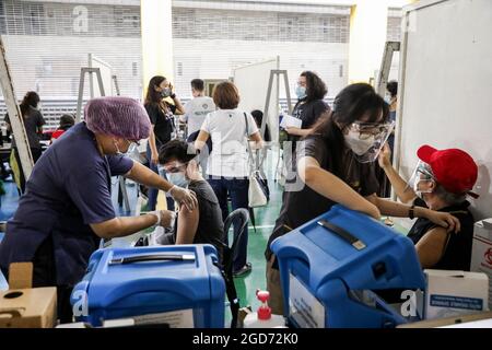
Q1. What would a ruler say the red baseball cap is, lengthwise in metres? Leave out the unit.
A1. 0.28

Q2. Tell me how wide the red baseball cap is. Use metres. Leave out the unit.
A2. 0.15

Q3. Tell me how wide the clear face shield at pixel column 369, row 139 is. Use metres. Leave out the unit.
A3. 0.18

Q4. What's the biggest dimension of the blue cooler box at pixel column 153, row 287 in metres? Leave out the unit.
A4. 0.42

Q5. Estimate, in the real 3D scene, the distance from the metal stand at pixel column 382, row 92 to the blue cooler box at pixel column 153, row 287. Use metres. Leave out the unit.
A5. 2.09

